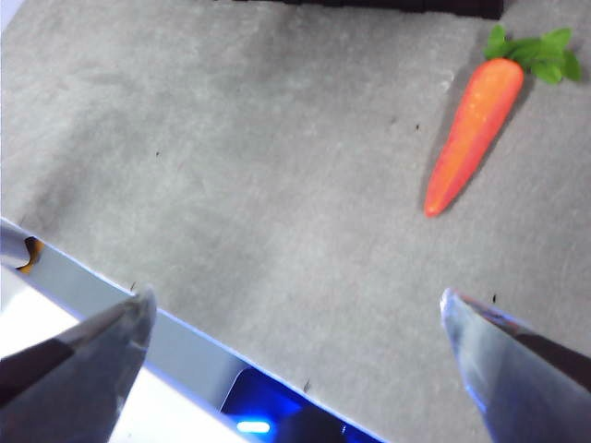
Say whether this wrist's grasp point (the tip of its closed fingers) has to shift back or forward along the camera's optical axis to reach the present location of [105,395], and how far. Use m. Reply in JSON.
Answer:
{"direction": "back", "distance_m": 0.033}

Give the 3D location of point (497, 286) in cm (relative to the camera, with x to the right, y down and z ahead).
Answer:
(14.5, 5.0, 31.3)

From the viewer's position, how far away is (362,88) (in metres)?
0.416

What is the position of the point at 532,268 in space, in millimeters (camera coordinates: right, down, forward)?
(169, 35, 309)

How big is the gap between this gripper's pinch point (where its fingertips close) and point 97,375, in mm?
61

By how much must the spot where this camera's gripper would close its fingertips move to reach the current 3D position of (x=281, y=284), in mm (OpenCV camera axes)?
(-20, 33, 243)

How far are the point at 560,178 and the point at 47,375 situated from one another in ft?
1.155

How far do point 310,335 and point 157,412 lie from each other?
158mm

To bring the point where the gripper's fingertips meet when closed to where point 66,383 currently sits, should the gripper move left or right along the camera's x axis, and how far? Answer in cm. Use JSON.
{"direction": "left", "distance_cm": 4.9}

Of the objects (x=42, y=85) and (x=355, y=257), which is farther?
(x=42, y=85)

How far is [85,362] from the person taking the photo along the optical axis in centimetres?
9.3

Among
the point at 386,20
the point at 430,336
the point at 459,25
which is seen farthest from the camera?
the point at 386,20

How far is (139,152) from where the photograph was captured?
0.498m

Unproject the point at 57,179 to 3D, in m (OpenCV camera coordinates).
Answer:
(-0.313, -0.052, 0.535)

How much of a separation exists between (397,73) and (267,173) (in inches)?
6.36

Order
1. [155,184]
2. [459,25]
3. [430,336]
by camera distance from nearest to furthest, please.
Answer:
[430,336] < [459,25] < [155,184]

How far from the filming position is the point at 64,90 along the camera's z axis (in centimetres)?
59.5

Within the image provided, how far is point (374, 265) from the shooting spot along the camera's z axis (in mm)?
352

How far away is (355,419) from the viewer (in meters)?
0.317

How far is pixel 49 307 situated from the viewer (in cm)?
47.0

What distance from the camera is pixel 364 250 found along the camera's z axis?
360 mm

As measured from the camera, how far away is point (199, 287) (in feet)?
1.331

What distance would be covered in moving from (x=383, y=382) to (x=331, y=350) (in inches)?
1.88

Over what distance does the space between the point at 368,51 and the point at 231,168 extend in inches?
7.35

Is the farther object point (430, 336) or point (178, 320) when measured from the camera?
point (178, 320)

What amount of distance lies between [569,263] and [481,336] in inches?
9.38

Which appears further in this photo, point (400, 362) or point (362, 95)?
point (362, 95)
